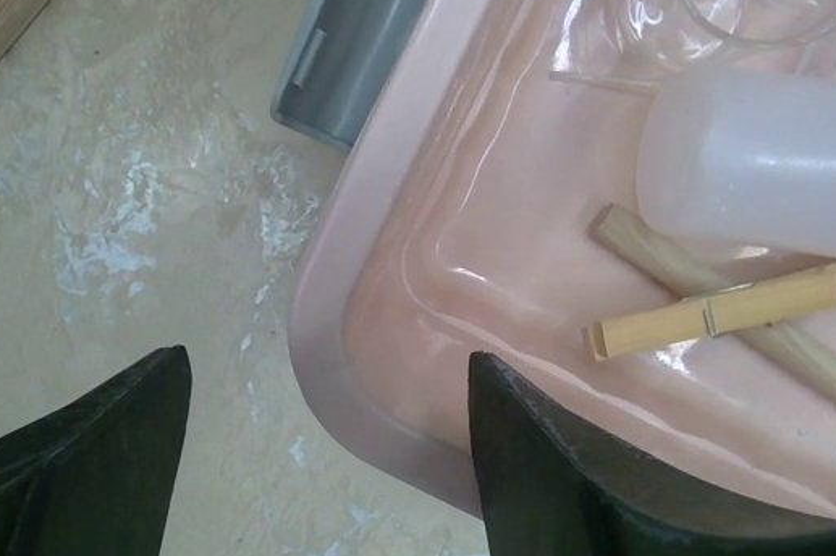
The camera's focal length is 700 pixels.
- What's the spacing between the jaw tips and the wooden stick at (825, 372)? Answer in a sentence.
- The wooden stick at (825, 372) is located 221 millimeters from the end effector's fingertips.
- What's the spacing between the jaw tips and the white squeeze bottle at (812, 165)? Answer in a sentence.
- The white squeeze bottle at (812, 165) is located 170 millimeters from the end effector's fingertips.
